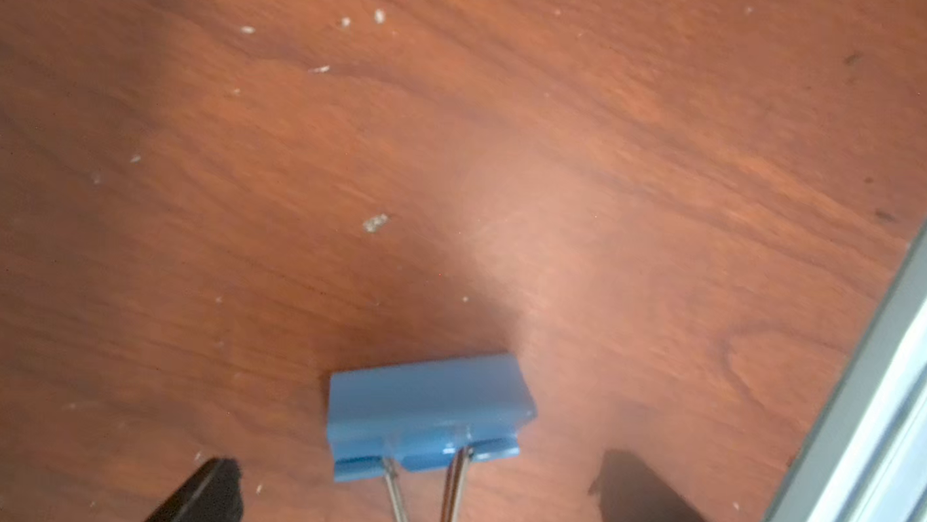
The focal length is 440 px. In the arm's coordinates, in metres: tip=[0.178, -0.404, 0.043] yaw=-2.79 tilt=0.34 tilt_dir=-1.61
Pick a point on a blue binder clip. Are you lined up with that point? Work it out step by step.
Blue binder clip: at (428, 406)
Spot straight below the gripper: (416, 417)
Offset right in the image ≈ 0.004 m
Offset up in the image ≈ 0.001 m
Image right, in the arm's axes = (cos(yaw), sin(yaw)) = (cos(-2.79), sin(-2.79)) = (-0.939, -0.344)
Image up, in the arm's axes = (-sin(yaw), cos(yaw)) = (0.344, -0.939)
Move = offset right · image right + offset up · image up = 0.004 · (-0.939, -0.344) + 0.001 · (0.344, -0.939) = (-0.003, -0.002) m
Goal = tip + move = (0.178, -0.404) + (-0.003, -0.002) = (0.175, -0.406) m
Length of the move = √((-0.003)² + (-0.002)²) = 0.004 m
Lined up (within 0.02 m)? 0.004 < 0.02, so yes
